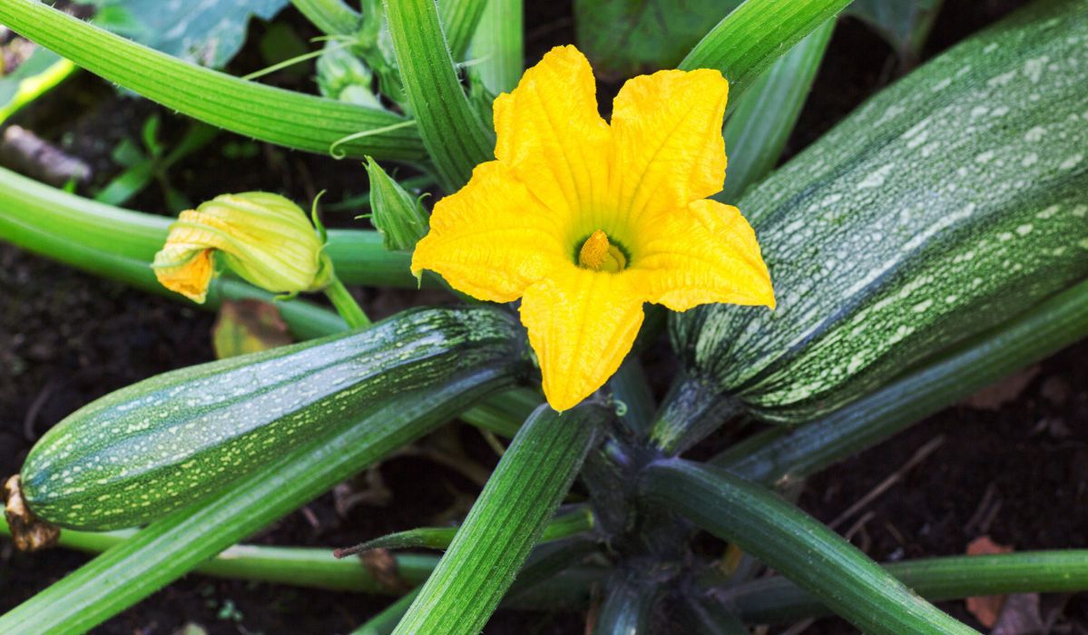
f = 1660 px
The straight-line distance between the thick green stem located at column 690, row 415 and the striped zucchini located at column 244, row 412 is 188 mm.
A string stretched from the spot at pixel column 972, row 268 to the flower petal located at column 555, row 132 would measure 225 mm.
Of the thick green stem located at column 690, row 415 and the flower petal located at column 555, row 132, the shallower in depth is the flower petal.
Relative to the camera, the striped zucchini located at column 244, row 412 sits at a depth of 608 mm.
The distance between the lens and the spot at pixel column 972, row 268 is 683 mm.
